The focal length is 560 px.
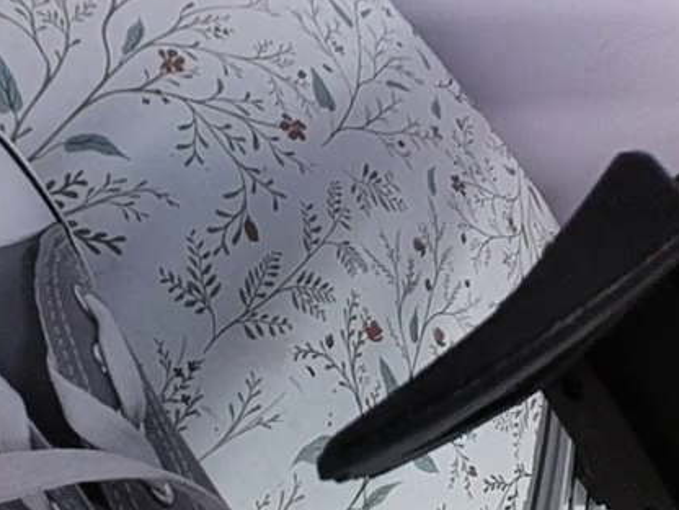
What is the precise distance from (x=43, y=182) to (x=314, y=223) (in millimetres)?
134

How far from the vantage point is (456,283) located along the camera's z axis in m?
0.35

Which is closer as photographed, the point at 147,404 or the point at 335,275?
the point at 147,404

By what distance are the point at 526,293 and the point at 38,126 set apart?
18.3 centimetres

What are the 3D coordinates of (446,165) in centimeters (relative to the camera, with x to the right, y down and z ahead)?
(8.0, -6.7, 41.0)

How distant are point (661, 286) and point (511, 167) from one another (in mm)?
425

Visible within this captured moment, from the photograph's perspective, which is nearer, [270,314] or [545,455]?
[270,314]

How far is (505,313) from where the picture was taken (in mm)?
83

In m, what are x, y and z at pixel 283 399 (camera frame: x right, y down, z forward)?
(-0.022, 0.058, 0.217)

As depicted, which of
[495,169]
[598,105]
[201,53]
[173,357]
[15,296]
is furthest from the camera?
[598,105]

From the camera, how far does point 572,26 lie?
475mm

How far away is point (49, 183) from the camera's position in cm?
18.1

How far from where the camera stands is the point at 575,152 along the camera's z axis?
1.813 feet

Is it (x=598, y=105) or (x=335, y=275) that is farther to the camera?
(x=598, y=105)

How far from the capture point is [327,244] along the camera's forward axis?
275mm

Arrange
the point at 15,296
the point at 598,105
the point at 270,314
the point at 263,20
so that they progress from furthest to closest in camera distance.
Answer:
1. the point at 598,105
2. the point at 263,20
3. the point at 270,314
4. the point at 15,296

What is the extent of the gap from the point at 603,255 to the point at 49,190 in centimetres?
17.6

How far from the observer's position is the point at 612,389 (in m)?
0.12

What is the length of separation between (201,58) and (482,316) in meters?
0.23

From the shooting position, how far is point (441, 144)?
418 mm

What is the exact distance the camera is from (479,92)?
0.55 meters

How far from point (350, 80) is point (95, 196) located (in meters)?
0.22

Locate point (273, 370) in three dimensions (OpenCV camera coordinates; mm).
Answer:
(-26, 46, 219)
